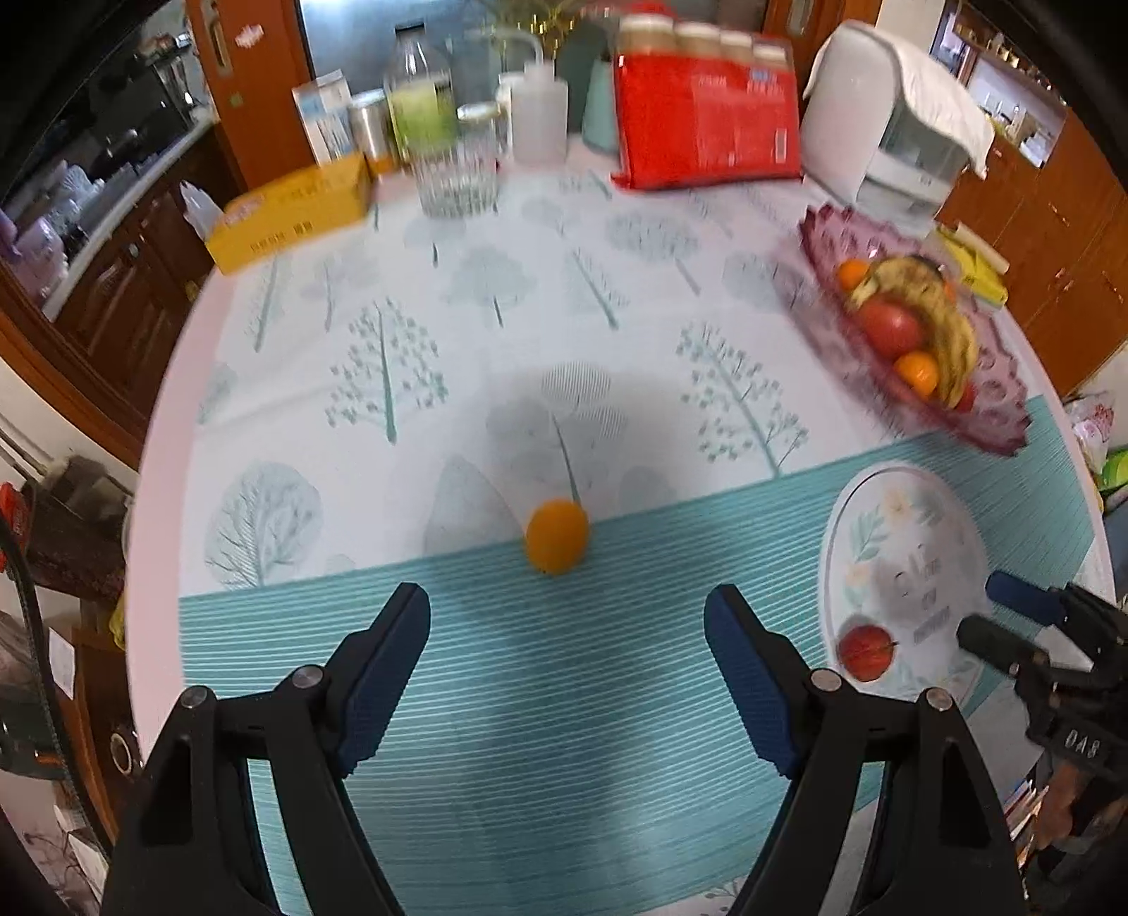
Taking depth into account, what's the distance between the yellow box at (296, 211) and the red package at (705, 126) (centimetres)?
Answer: Looks like 42.3 cm.
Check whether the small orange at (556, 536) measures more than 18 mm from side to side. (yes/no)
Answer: Yes.
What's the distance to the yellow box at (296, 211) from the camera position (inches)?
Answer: It's about 12.3 in away.
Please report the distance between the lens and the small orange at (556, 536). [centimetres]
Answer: Depth: 20.2 cm.
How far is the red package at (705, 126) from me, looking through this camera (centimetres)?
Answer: 31.7 cm, roughly.
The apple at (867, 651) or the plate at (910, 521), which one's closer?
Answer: The closer one is the apple.
